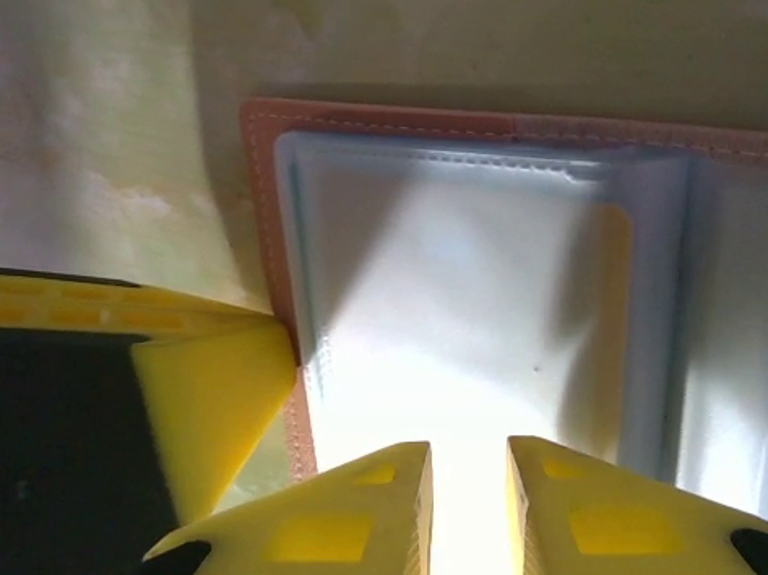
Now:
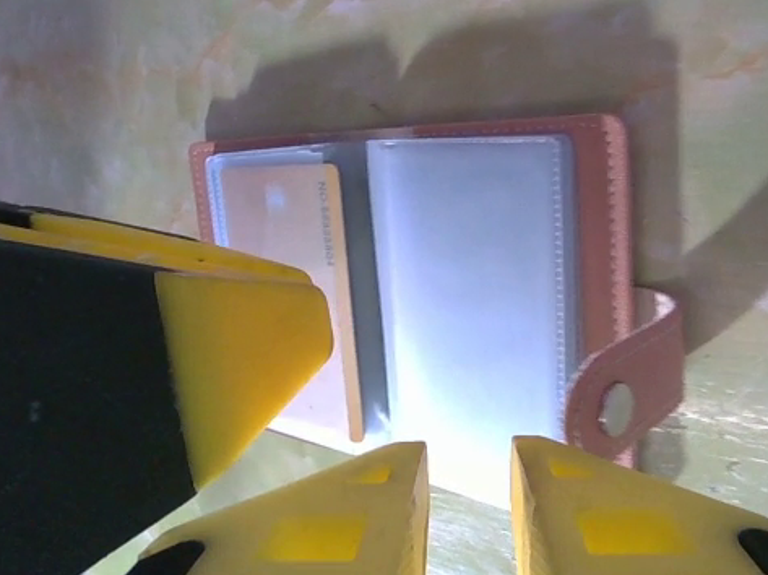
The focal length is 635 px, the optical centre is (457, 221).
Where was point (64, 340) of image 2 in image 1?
moved
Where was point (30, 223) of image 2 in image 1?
moved
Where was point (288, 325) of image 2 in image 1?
moved
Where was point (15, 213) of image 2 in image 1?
moved
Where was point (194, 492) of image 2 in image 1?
moved
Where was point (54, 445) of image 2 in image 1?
moved
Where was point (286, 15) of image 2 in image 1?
out of view
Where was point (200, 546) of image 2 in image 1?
on the gripper
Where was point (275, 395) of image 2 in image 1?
moved
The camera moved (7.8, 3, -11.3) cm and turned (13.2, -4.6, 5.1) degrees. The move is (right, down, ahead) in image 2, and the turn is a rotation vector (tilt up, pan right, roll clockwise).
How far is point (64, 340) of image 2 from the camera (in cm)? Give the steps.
In image 1: it moved, so can't triangulate
Estimated depth ≈ 9.0 cm
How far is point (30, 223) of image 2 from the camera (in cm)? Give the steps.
In image 1: it moved, so can't triangulate
Estimated depth ≈ 13.1 cm
